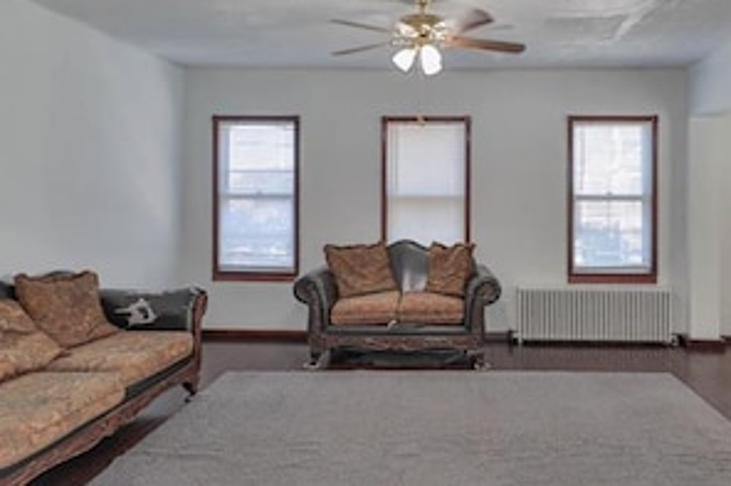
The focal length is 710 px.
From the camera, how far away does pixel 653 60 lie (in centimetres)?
630

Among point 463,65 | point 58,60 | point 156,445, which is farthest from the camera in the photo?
point 463,65

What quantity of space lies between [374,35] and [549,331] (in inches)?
131

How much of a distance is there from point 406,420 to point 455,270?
224 centimetres

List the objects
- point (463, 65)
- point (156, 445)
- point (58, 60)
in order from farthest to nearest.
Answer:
point (463, 65) > point (58, 60) > point (156, 445)

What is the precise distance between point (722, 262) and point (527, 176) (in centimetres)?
208

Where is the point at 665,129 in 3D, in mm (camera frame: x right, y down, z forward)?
(3041, -1147, 6828)

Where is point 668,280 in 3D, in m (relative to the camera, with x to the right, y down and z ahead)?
(3.07, 0.37, 6.93)

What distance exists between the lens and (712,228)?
6.48 meters

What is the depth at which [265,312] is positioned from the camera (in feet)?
24.6

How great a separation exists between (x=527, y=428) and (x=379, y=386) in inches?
54.4

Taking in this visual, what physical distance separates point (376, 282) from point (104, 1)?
3.25 metres

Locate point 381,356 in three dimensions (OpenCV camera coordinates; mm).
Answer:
(178, 1017, 6576)

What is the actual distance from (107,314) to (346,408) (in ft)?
5.89

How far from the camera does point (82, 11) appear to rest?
17.0 ft

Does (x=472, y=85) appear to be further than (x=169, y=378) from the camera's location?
Yes

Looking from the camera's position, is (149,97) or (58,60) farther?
(149,97)

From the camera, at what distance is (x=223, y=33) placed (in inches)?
224

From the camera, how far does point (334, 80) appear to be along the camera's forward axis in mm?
7300

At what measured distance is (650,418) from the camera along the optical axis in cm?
450

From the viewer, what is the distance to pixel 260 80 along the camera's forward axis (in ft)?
24.3

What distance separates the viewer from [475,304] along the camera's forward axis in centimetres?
589

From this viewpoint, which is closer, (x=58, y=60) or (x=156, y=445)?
(x=156, y=445)
